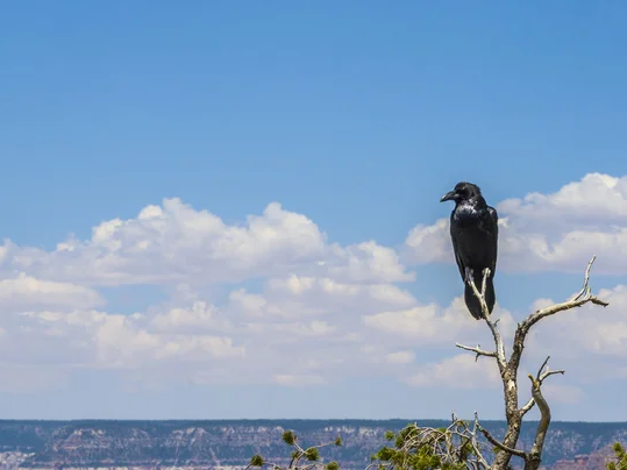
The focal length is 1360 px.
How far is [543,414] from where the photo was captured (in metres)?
16.0

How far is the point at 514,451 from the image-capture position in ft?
51.8

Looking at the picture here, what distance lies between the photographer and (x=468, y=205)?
19.5m

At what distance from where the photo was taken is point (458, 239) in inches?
769

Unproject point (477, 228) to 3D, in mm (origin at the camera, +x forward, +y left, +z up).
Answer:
(19398, -2333, 91)

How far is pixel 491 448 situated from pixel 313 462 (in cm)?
221

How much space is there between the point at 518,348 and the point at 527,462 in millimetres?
1453

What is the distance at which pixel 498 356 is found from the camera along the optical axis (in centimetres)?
1679

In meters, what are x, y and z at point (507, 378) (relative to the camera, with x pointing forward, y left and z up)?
(16.65, -2.37, -1.75)

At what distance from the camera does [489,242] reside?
1946 centimetres

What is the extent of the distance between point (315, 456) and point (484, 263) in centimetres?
433

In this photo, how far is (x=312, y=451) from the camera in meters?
16.8

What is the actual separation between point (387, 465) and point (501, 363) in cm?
188

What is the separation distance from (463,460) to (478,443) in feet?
0.94

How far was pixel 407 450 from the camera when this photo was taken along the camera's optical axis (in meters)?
16.6

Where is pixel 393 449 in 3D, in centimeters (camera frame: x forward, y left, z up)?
(1653, -97, -260)

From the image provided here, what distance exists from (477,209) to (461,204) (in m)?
0.28

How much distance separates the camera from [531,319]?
1676 cm
